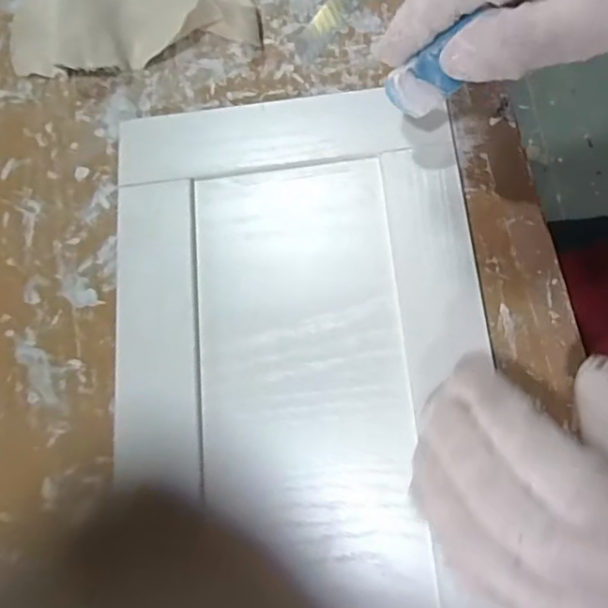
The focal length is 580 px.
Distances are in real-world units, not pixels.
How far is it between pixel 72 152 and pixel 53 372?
120mm

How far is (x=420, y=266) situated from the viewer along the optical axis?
11.50 inches

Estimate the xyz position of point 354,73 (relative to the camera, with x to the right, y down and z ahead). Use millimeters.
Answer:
(29, -133, 321)

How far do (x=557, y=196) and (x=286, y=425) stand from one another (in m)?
0.952

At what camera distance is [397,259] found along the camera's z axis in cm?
29.6

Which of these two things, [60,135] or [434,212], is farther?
[60,135]

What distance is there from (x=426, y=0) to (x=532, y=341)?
0.169 m

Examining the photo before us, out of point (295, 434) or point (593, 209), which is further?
point (593, 209)

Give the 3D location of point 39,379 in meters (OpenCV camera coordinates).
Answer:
(-0.127, 0.034, 0.326)

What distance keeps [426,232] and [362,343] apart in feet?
0.214

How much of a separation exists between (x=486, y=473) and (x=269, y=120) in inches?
8.19

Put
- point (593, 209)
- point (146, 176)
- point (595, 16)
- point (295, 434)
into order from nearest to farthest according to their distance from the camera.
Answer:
1. point (595, 16)
2. point (295, 434)
3. point (146, 176)
4. point (593, 209)

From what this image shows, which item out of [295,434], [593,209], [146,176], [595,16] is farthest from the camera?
[593,209]

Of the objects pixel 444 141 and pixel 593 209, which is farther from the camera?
pixel 593 209

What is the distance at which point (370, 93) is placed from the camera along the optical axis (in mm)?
303

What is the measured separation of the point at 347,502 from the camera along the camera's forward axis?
28.0 cm

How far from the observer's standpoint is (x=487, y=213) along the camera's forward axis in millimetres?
298

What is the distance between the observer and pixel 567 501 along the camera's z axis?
194 millimetres

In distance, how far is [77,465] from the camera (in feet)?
1.033

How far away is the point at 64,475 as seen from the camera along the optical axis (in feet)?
1.034

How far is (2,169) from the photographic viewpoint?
1.155ft

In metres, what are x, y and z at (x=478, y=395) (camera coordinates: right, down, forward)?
(0.068, 0.035, 0.222)

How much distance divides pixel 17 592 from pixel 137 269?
150 mm
